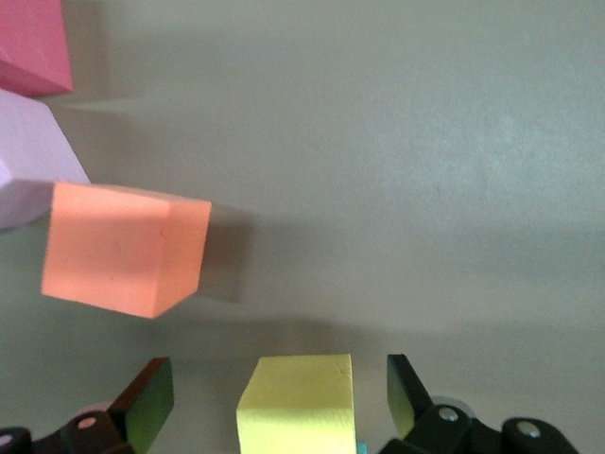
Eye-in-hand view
Report the depth value at the yellow block at (298,402).
[A] 332 mm [B] 177 mm
B
Quick one: lateral offset from the jaws to the yellow block at (298,402)?
Right 8 mm
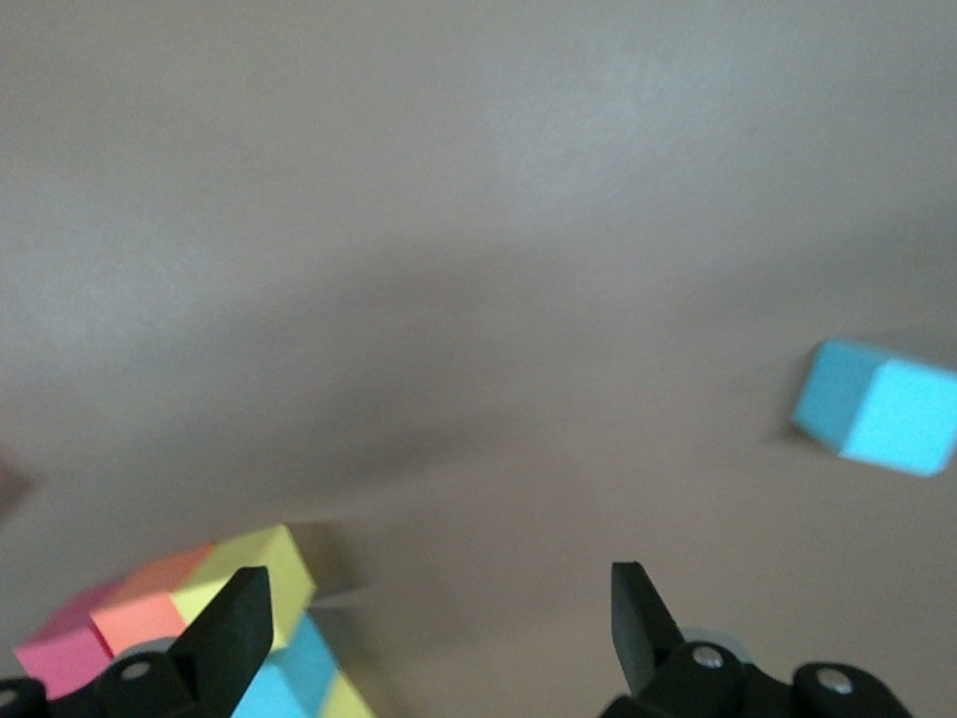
Report the depth value at the loose light blue block at (877,407).
[A] 476 mm [B] 327 mm
B
Quick one: lateral offset from the jaws to the loose light blue block at (877,407)?
[A] right 238 mm [B] left 238 mm
A
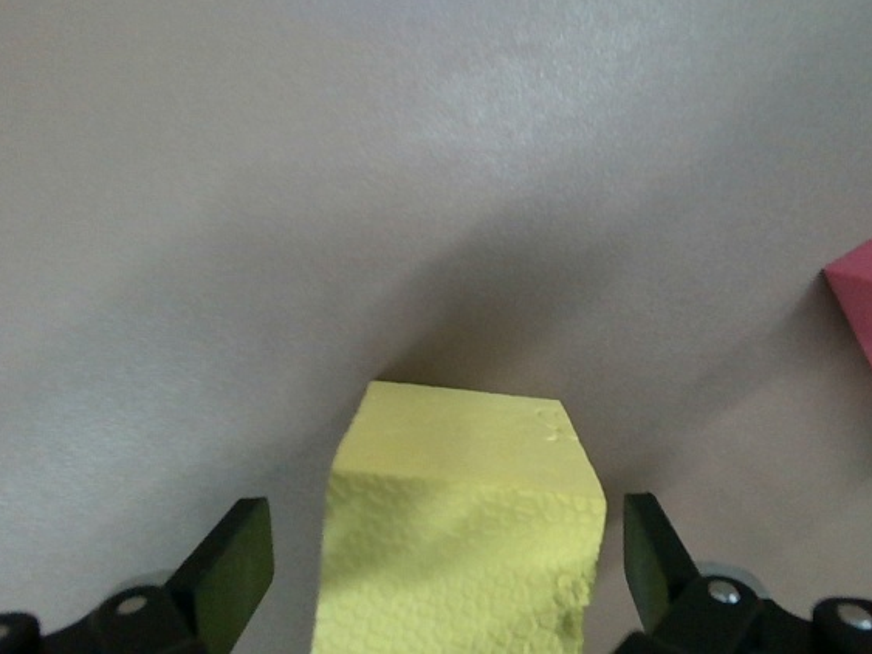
Report the depth value at the yellow foam cube at (462,536).
[A] 42 mm [B] 209 mm [C] 122 mm [D] 71 mm
C
Quick one: lateral offset from the jaws to the yellow foam cube at (462,536)?
Right 5 mm
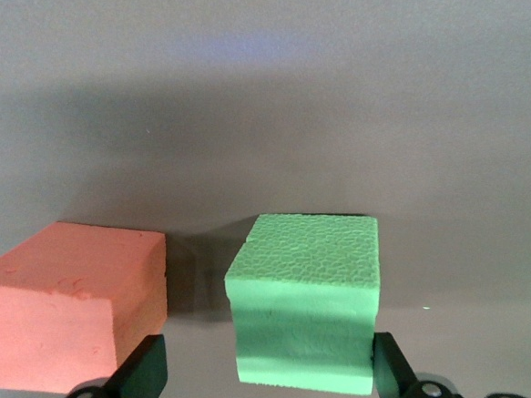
Report the depth value at the green cube at (304,301).
[A] 37 mm [B] 260 mm [C] 70 mm [D] 135 mm
D
Quick one: lateral offset from the jaws to the green cube at (304,301)?
Right 15 mm
